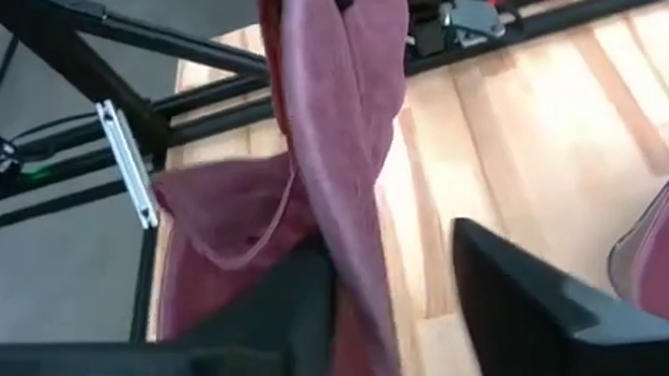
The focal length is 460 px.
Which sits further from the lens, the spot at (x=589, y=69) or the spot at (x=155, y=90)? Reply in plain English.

The spot at (x=155, y=90) is deeper.

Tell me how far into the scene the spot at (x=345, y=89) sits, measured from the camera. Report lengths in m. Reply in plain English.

Maybe 0.120 m.

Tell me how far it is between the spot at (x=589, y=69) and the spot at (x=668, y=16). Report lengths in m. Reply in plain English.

I get 0.108 m.

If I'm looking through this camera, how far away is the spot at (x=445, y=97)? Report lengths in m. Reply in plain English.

Around 0.519 m.

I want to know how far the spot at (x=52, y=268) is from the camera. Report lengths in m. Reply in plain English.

1.773 m, roughly.

